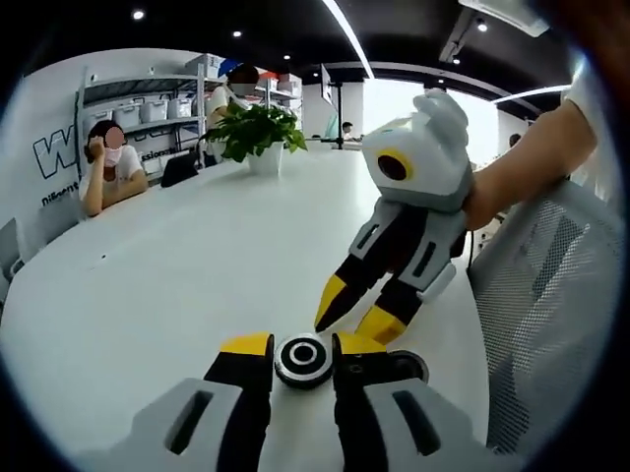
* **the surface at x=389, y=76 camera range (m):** 3.901
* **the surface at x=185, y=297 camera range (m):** 0.203
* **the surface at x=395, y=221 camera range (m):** 0.166
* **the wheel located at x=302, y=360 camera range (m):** 0.129
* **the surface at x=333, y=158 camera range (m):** 1.173
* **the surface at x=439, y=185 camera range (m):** 0.114
